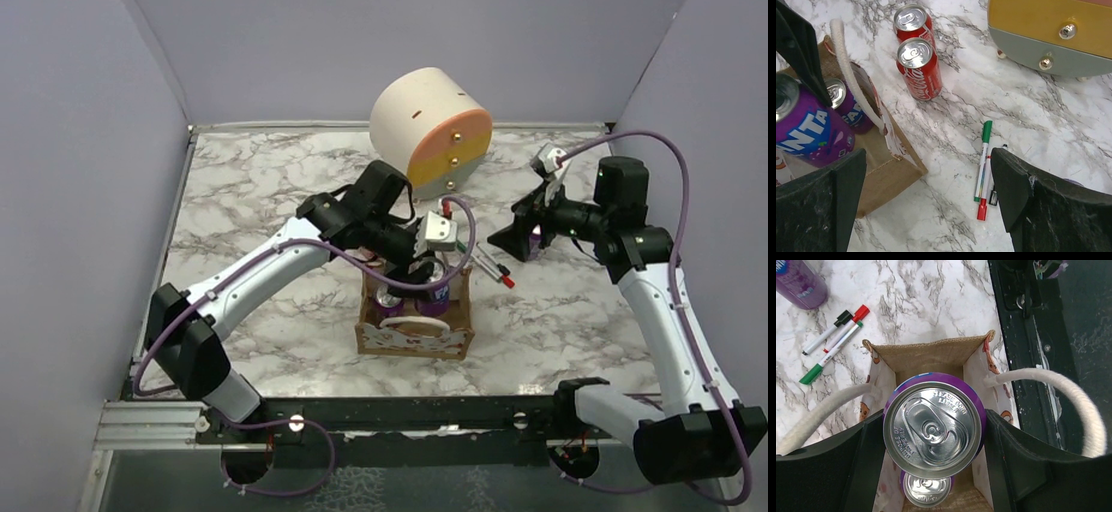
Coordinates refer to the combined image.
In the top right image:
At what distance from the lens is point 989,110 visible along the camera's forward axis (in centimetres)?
42.4

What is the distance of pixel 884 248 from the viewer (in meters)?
0.369

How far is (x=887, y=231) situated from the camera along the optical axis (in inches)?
14.83

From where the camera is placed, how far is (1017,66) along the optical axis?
0.445 metres

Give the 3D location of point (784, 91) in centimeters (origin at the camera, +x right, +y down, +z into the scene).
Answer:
(-13.8, -3.0, 19.2)

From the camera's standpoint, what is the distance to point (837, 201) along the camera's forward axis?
103 millimetres

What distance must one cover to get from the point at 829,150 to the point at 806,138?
0.116 ft

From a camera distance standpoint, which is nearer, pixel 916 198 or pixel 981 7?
pixel 916 198

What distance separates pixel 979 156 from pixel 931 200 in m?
0.111

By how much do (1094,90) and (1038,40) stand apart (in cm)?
16.3

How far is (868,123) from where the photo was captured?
0.407 meters

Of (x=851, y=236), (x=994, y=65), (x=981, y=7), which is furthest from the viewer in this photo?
(x=981, y=7)

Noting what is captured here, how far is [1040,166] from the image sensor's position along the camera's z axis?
388 mm

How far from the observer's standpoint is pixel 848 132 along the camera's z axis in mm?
262

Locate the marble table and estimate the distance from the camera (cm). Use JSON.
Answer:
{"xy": [944, 117], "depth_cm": 42.7}

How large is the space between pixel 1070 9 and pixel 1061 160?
0.763 feet

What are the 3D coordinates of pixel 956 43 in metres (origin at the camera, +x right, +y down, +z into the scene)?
(0.025, -0.171, 0.472)

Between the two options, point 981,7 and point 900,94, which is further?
point 981,7
